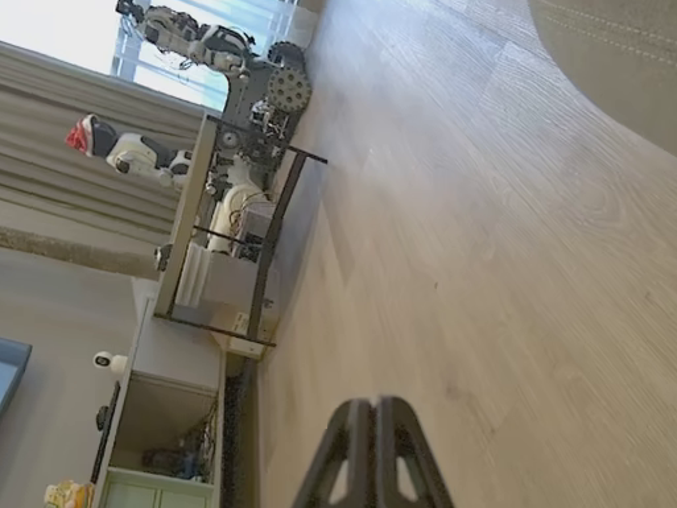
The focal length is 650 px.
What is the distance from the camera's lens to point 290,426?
1.98 m

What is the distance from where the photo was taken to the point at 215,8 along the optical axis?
359.4cm

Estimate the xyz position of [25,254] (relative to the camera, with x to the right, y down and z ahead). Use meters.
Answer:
(-1.549, 0.008, 3.324)

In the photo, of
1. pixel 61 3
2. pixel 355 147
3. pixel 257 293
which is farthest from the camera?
pixel 61 3

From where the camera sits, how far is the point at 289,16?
143.28 inches

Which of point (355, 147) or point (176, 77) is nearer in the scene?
point (355, 147)

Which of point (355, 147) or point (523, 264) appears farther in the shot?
point (355, 147)

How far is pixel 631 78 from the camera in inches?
14.84

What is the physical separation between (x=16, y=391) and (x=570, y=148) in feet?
7.85

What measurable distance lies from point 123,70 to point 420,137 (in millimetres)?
2585

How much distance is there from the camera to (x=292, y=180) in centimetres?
250.3

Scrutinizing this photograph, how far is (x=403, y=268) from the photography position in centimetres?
143.0

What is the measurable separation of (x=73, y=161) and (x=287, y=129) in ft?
3.94

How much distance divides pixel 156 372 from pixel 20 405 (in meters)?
0.62

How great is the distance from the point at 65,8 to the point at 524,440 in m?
3.54

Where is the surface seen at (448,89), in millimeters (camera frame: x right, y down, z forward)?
(240, -357, 1459)

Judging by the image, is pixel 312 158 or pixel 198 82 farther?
pixel 198 82

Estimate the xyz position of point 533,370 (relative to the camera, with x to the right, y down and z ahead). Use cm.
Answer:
(26.4, 15.8, 86.7)

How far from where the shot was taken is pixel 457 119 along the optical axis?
1.37 m

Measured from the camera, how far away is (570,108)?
3.142ft

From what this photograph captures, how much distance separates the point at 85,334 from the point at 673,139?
2.93m

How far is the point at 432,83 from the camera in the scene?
1573mm

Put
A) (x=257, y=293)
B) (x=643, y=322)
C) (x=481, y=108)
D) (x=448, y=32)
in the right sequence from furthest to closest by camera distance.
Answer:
(x=257, y=293) → (x=448, y=32) → (x=481, y=108) → (x=643, y=322)
